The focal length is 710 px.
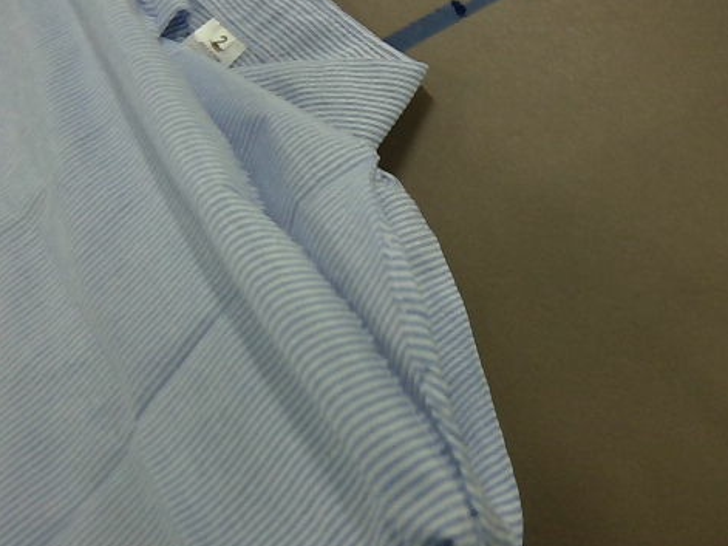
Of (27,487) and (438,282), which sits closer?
(438,282)

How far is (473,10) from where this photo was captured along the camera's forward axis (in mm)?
267

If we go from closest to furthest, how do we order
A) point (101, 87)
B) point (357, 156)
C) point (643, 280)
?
point (643, 280) → point (357, 156) → point (101, 87)

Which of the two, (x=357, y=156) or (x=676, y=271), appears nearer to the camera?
(x=676, y=271)

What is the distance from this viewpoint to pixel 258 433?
0.727 feet

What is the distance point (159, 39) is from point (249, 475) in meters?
0.182

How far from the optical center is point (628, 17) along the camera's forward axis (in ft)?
0.809

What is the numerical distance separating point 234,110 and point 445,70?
8.1 cm

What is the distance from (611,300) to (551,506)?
64mm

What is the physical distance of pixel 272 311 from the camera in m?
0.214

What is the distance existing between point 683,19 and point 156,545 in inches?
9.75

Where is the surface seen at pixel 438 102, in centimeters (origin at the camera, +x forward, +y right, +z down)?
(25.9, 2.7, -6.3)

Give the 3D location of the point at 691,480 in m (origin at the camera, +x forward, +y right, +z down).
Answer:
(0.198, 0.091, 0.058)

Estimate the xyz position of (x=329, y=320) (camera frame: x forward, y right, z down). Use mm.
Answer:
(204, -10, 13)

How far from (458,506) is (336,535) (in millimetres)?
41

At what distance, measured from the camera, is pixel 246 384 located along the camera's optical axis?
0.752 ft

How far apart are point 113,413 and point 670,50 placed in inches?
9.02

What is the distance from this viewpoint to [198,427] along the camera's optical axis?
9.31 inches

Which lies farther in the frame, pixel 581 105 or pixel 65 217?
pixel 65 217

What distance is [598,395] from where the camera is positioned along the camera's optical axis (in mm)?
212

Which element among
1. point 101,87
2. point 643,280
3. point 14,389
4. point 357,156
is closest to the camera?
point 643,280

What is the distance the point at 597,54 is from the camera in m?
0.246

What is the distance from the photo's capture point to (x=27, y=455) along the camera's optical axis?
0.260m
